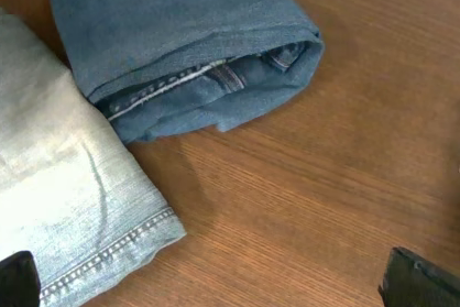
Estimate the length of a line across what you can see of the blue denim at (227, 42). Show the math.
Physical size ≈ 20.6 cm
Edges: (64, 42), (321, 42)
Apparent size = 321 - 64 = 257 px
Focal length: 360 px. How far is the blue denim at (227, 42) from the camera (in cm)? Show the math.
Distance from the camera = focal length * physical size / apparent size = 360 * 20.6 / 257 = 28.9 cm
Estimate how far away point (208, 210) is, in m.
0.285
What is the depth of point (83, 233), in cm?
24.1
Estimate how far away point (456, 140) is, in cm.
29.9
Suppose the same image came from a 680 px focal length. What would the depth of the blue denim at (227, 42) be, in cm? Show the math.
Distance from the camera = focal length * physical size / apparent size = 680 * 20.6 / 257 = 54.5 cm
